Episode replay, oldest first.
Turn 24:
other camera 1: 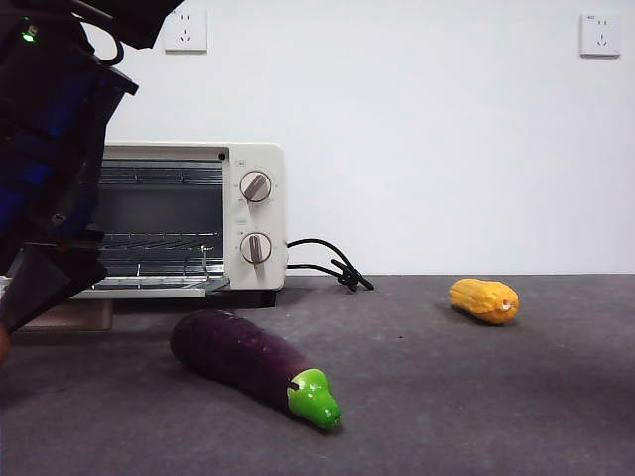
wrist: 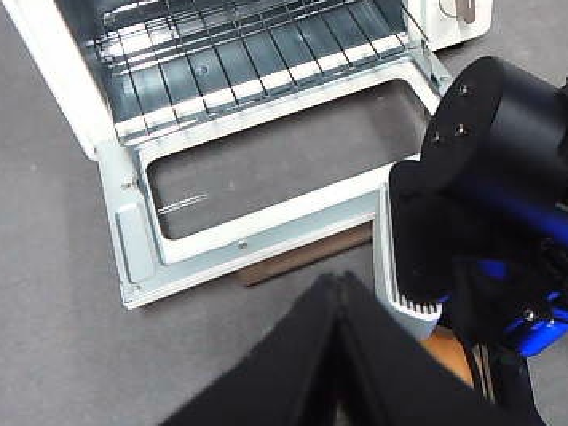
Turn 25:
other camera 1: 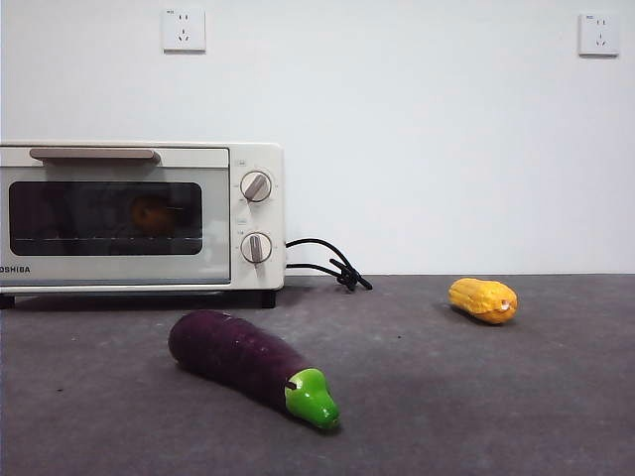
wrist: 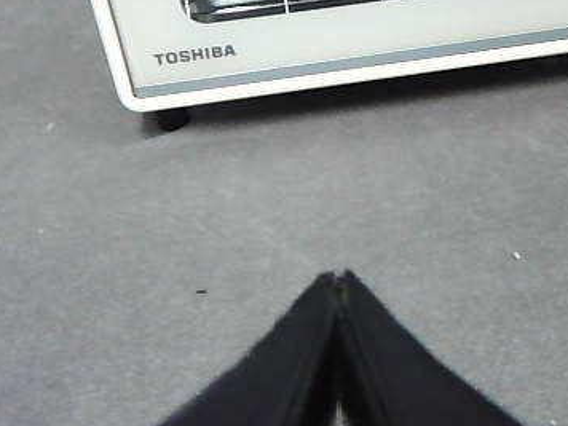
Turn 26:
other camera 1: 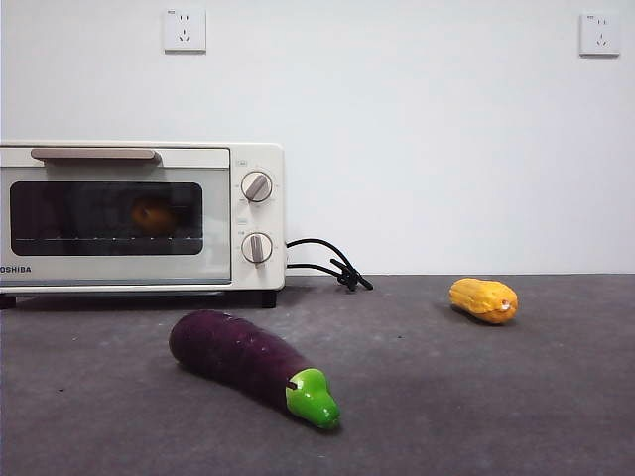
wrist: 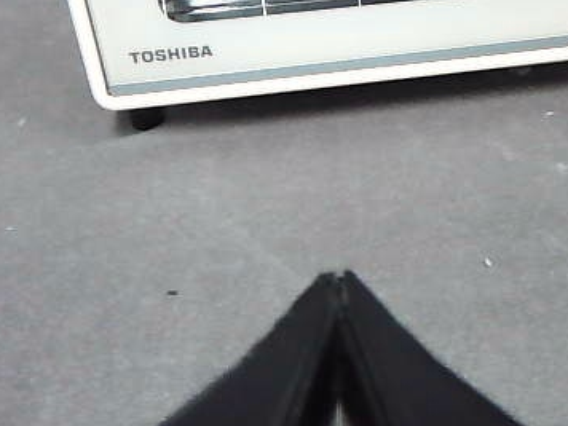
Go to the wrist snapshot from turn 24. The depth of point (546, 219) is 11.0in.
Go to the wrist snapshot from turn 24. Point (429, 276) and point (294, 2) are 16.4in apart.
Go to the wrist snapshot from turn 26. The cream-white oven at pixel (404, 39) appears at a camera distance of 14.8in.
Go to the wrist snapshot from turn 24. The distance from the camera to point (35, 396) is 20.1in.
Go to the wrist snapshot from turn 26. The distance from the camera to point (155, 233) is 13.3in.
